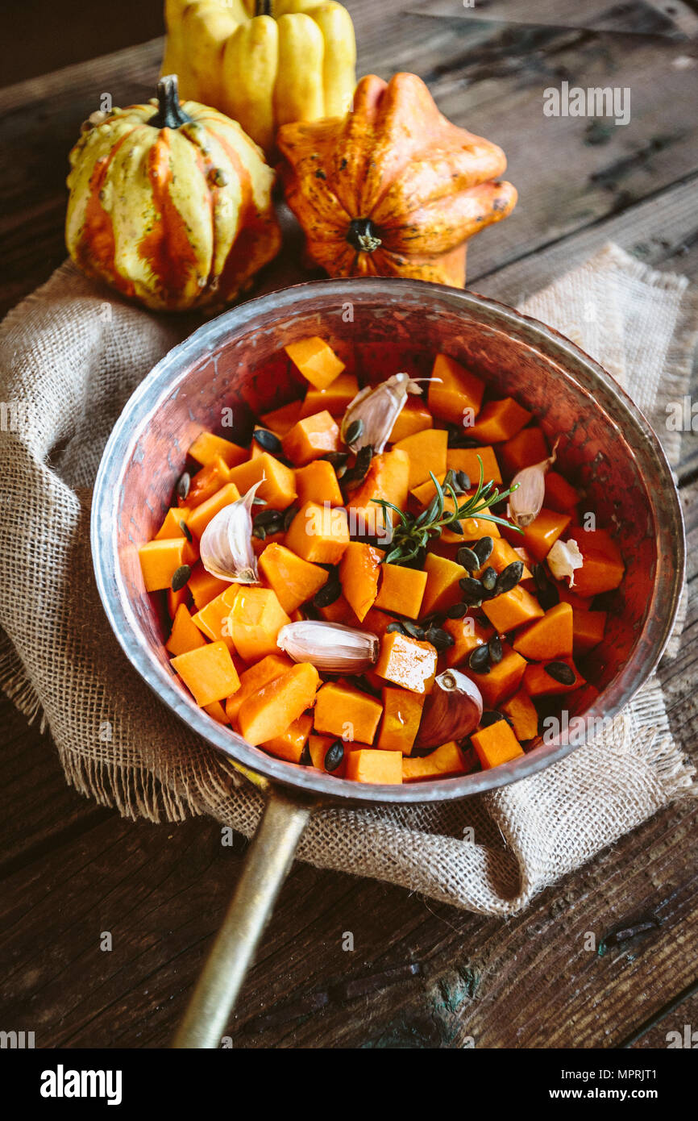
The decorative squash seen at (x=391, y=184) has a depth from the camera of 48 centimeters.
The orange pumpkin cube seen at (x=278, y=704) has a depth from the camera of 42 centimeters.
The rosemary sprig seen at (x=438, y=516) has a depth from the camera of 45 centimeters.
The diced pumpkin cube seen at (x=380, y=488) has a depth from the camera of 46 centimeters.
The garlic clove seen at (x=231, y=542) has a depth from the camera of 44 centimeters.
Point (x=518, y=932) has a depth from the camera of 48 centimeters.
